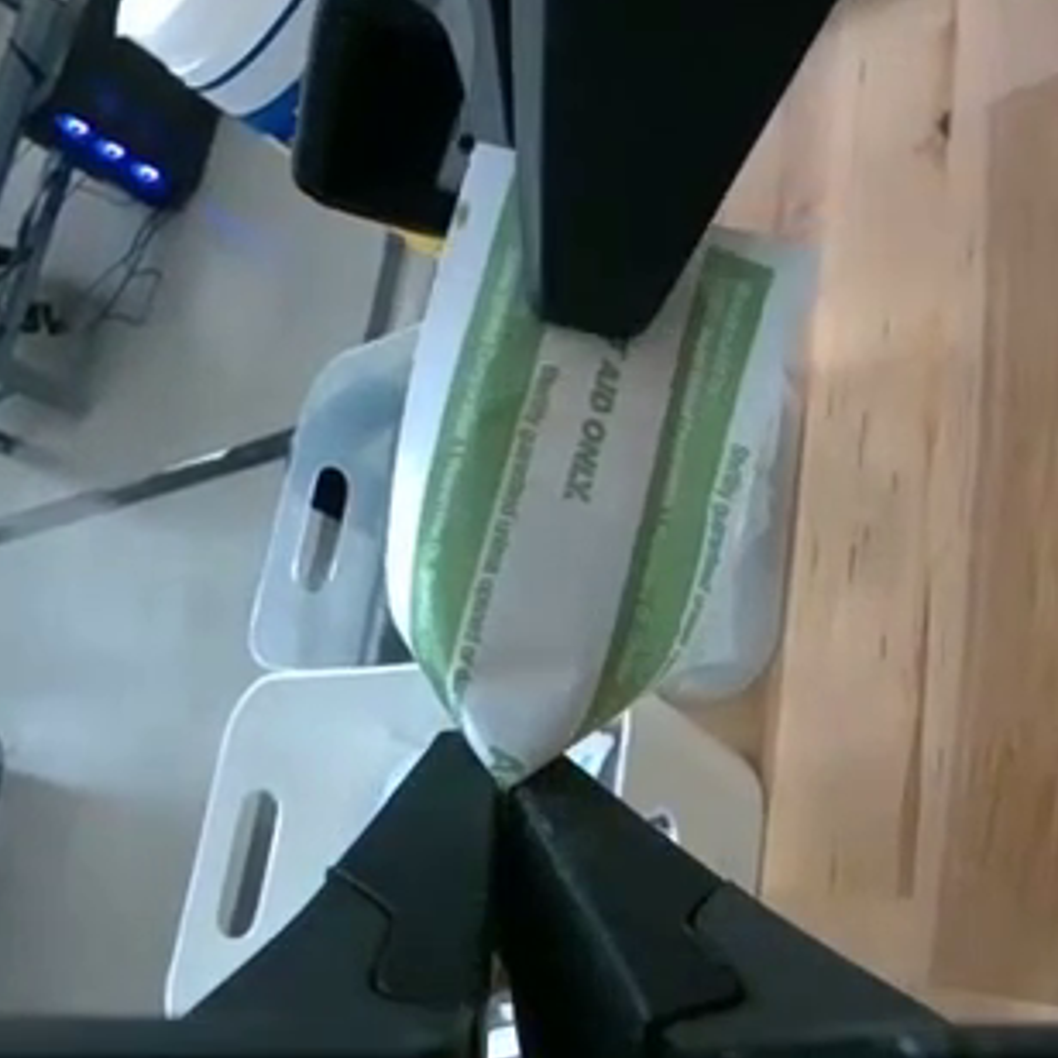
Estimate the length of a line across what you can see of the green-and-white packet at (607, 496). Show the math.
Actual span ≈ 3.2 cm
Edges: (404, 437), (740, 535)
Span in the image = √((740 − 404)² + (535 − 437)²) = 350 px
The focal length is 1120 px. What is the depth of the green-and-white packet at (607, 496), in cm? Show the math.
Distance = focal length × actual span / span in the image = 1120 × 3.2 / 350 = 10.2 cm
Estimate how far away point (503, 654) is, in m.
0.10
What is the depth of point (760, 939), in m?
0.07
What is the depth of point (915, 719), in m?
0.32
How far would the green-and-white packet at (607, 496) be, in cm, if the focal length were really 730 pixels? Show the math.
Distance = focal length × actual span / span in the image = 730 × 3.2 / 350 = 6.7 cm
